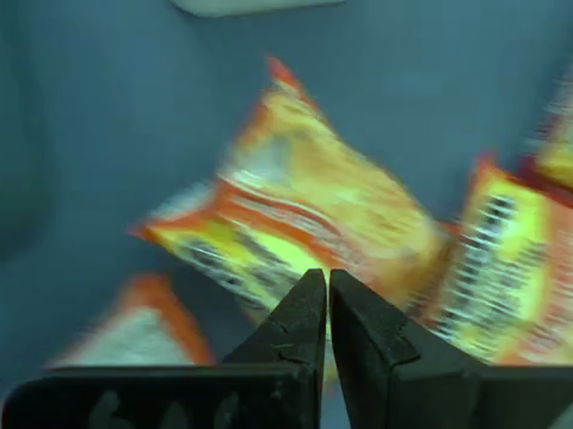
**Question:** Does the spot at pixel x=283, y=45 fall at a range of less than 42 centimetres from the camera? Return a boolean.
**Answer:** true

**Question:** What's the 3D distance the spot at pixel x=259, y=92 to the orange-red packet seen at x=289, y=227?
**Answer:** 9.5 centimetres

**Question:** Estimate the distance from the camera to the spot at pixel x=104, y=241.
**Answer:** 21.7 centimetres

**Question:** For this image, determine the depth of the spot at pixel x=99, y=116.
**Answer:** 22.2 centimetres

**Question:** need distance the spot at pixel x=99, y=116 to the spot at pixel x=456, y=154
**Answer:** 21.1 centimetres

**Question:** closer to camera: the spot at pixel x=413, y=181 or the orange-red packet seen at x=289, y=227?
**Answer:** the orange-red packet seen at x=289, y=227

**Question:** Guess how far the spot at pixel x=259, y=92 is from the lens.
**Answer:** 22.9 centimetres

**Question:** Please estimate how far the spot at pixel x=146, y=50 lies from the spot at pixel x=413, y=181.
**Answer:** 17.5 centimetres

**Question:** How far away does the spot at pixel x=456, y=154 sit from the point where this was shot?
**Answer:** 23.2 centimetres

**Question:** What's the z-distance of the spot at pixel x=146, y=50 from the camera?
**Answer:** 22.7 centimetres

